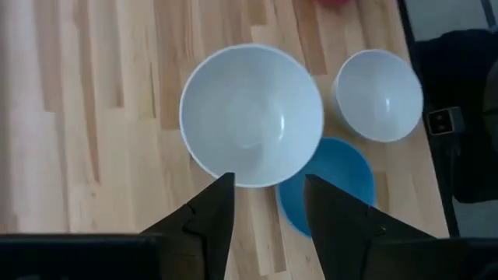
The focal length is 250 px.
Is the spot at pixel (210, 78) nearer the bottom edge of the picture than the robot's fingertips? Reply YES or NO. NO.
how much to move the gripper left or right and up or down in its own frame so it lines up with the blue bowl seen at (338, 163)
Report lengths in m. Shift 0.132 m right and 0.118 m down.
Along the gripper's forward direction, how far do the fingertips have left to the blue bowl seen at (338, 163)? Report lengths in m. Approx. 0.280 m.
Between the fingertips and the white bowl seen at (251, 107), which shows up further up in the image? The white bowl seen at (251, 107) is further up in the image.
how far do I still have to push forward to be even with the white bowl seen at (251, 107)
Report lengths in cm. 21.2 cm ahead.
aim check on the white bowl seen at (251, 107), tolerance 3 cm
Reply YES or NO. YES
